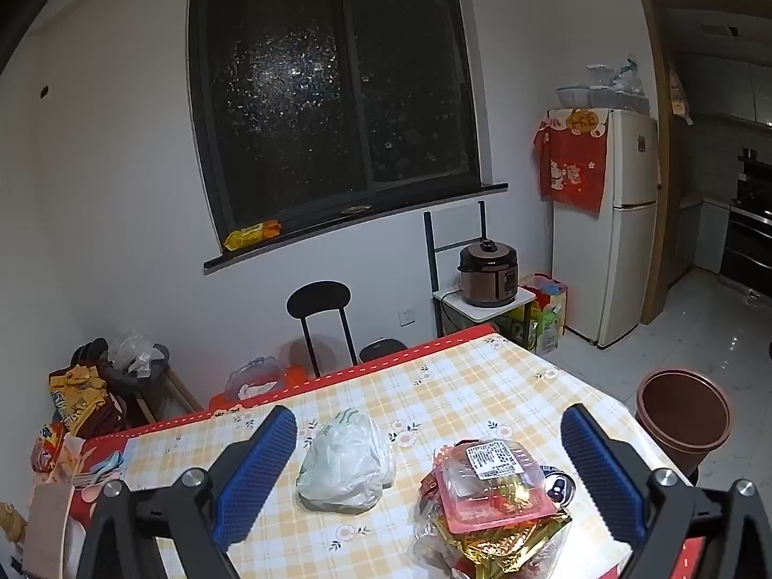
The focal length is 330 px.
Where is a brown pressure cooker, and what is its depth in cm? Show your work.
Location: (487, 273)
Edges: (486, 238), (489, 308)
Span in the image = sqrt((489 - 486)**2 + (308 - 238)**2) = 70 px
Real span ~ 33.3 cm
Distance = focal length * real span / span in the image = 330 * 33.3 / 70 = 157.0 cm
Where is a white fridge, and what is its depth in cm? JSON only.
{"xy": [606, 225], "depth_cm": 150.2}
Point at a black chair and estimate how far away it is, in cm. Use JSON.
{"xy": [319, 299], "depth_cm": 118.6}
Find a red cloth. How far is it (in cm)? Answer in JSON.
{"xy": [572, 161], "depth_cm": 153.2}
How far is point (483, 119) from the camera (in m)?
1.570
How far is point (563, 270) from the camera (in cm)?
192.2
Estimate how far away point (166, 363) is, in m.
1.010
